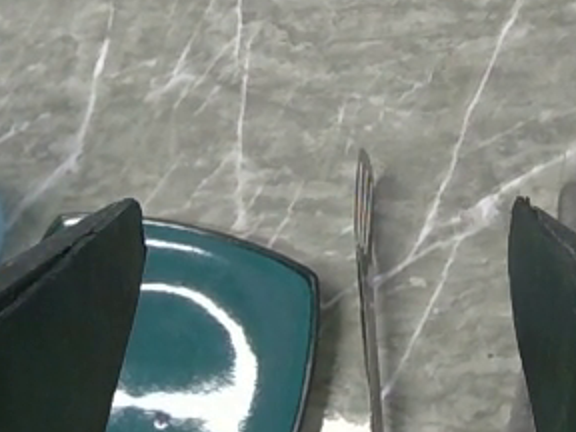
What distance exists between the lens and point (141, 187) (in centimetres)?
49.5

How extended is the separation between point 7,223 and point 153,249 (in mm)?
119

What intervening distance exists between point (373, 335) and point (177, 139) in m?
0.180

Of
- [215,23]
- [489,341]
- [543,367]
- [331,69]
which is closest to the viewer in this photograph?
[543,367]

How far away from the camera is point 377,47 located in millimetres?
489

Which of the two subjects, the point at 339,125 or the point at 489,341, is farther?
the point at 339,125

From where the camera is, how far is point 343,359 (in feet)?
1.373

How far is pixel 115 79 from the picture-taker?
535 mm

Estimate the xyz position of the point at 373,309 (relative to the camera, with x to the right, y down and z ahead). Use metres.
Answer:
(0.045, 0.049, 0.423)

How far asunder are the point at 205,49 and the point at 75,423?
428 mm

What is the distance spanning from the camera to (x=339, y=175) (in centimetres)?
46.1

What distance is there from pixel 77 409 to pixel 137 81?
1.408 ft

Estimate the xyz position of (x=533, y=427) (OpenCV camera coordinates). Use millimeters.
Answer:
(117, 100, 380)

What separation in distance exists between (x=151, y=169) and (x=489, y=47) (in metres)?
0.222

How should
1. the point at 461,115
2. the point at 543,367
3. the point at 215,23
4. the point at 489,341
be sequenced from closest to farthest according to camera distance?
the point at 543,367 < the point at 489,341 < the point at 461,115 < the point at 215,23

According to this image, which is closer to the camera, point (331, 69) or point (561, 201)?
point (561, 201)

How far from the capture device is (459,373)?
0.399m

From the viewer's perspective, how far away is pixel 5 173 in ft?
1.733

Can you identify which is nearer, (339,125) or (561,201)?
(561,201)

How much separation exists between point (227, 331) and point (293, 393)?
0.049 m

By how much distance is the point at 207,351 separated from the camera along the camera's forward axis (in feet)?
1.378

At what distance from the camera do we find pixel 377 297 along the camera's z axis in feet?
1.398

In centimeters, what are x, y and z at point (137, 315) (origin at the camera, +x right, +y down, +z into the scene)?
(-8.0, 5.2, 43.9)
